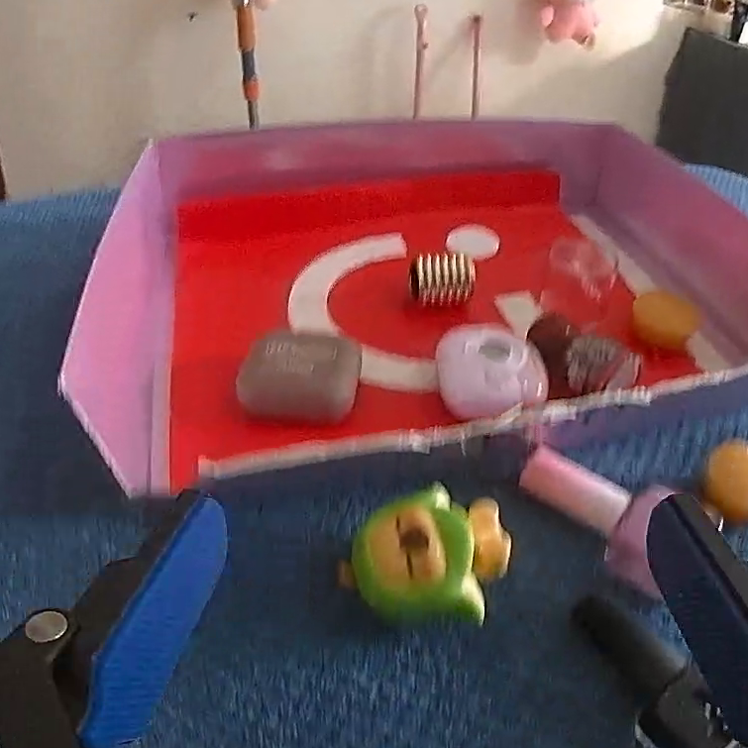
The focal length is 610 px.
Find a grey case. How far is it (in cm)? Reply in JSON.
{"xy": [298, 377], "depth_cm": 23.9}
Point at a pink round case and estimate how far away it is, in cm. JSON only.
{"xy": [488, 372], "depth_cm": 24.5}
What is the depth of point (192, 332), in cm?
28.5
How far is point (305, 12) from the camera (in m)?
1.233
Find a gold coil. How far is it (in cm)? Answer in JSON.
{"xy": [440, 280], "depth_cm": 30.4}
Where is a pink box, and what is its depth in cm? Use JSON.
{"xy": [110, 337], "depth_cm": 21.0}
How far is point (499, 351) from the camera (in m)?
0.257
